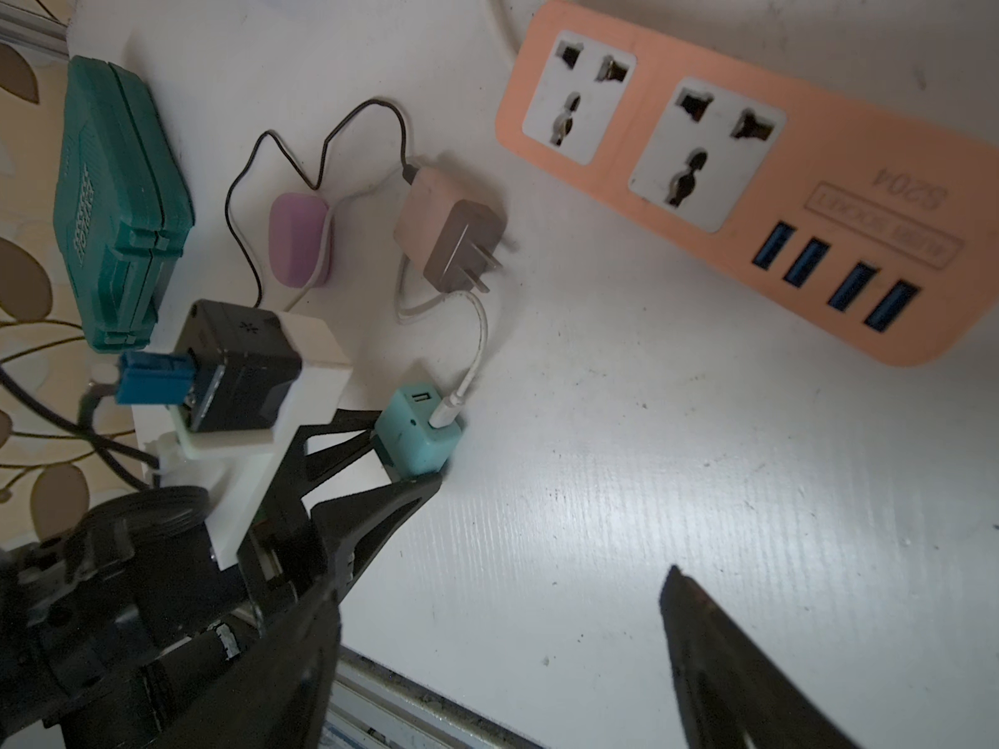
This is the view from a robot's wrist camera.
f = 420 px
How far away along the pointing direction is the orange strip from the gripper fingertips?
Answer: Moving straight along its axis, the tool tip reaches the level of the orange strip after 64 millimetres.
For the hand to aim right at the purple case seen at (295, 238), up or down according to its camera?
Answer: For the jaws to point directly at the purple case, the camera frame direction is up.
teleop check: sideways distance from claw to the purple case?
Answer: The lateral move that lines the hand up with the purple case is 134 millimetres left.
How far in the gripper's pointing direction does the purple case lie beyond the fingertips?
Answer: The approach-axis offset between the TCP and the purple case is 216 millimetres.
how far do the fingers have to go forward to get to the pink plug
Answer: The pink plug lies ahead of the gripper tips, along the gripper axis, by 139 millimetres.
In the end effector's frame, what is the left/right and up/down move toward the pink plug?
Answer: The in-plane displacement between the gripper axis and the pink plug amounts to 26 millimetres left and 56 millimetres up.
How much up or down, in gripper terms, separates the jaws' aim from the orange strip?
Answer: Aligning the fingers with the orange strip, as seen in the wrist camera, takes a vertical move of 79 millimetres up.
Relative to my fingertips, how far to the side is the orange strip?
Answer: Measured left/right from the fingertips, the orange strip sits 82 millimetres right.
